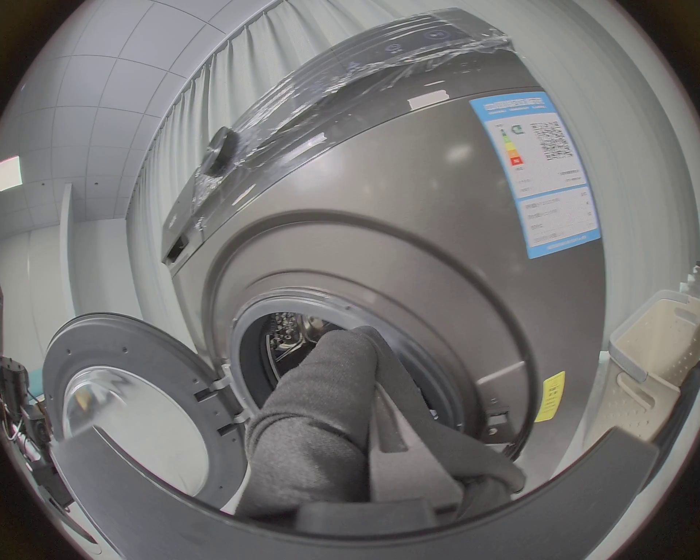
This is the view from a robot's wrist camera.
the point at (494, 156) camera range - 9 centimeters
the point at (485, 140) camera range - 9 centimeters
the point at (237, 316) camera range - 23 centimeters
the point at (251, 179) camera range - 16 centimeters
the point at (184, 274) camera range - 27 centimeters
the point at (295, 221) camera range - 16 centimeters
